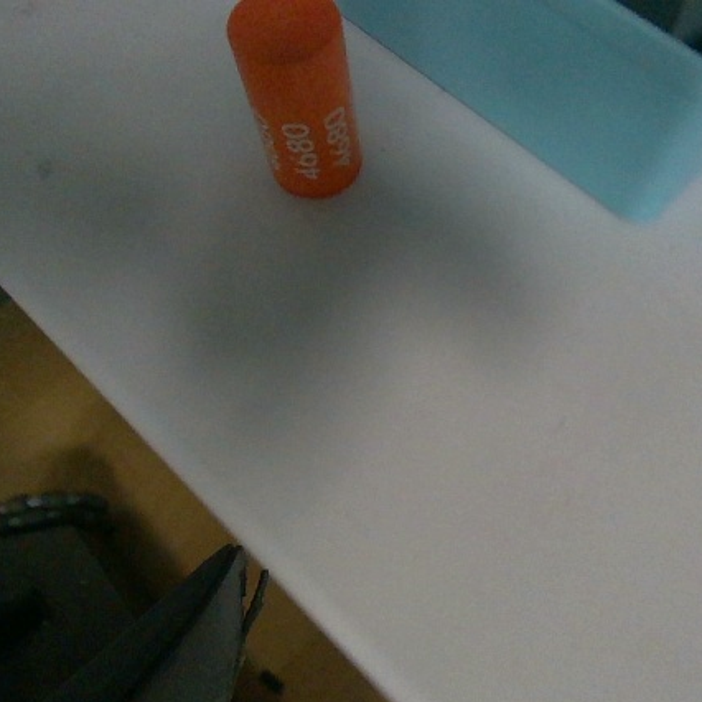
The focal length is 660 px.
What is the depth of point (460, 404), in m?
0.291
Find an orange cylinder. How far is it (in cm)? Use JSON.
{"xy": [287, 42], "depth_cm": 25.6}
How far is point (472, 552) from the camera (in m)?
0.268
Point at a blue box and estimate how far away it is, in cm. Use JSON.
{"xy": [608, 99], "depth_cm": 26.7}
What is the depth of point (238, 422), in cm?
28.7
